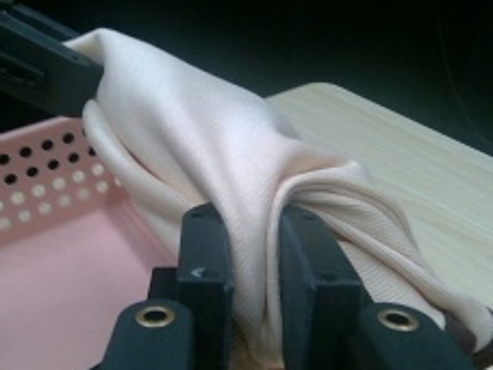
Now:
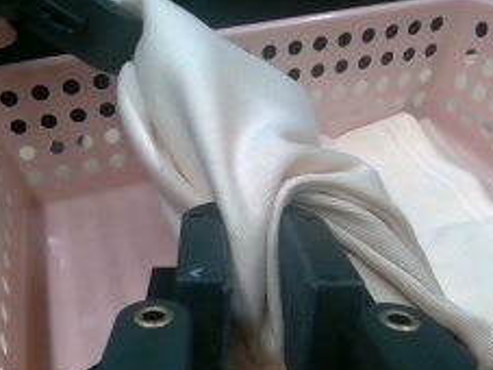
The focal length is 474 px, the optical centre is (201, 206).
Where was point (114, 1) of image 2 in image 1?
moved
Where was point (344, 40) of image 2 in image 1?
[26, 152]
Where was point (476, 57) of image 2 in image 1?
hidden
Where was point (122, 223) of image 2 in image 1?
out of view
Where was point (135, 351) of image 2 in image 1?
on the gripper
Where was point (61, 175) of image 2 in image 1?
out of view
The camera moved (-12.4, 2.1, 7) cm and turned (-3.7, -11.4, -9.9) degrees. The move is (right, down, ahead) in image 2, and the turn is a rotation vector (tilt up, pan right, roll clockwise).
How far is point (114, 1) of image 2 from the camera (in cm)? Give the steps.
Match in image 1: it moved, so can't triangulate
Estimated depth ≈ 17.6 cm
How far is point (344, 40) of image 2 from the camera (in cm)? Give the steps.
Match in image 1: (26, 152)
Lens distortion: small
Corrected for the turn = (26, 152) rotated by (3.7, 11.4, 9.9) degrees = (139, 104)
Disparity in x = 139 - 344 = -205 px
Pixels from centre = 139 - 201 = -62 px
Depth = (focal length × move right - pixels from centre × move ahead) / disparity = (474 × (-12.4) - (-62) × 7) / (-205) = (-5877.6 - (-434)) / (-205) = -5443.6 / (-205) = 26.6 cm
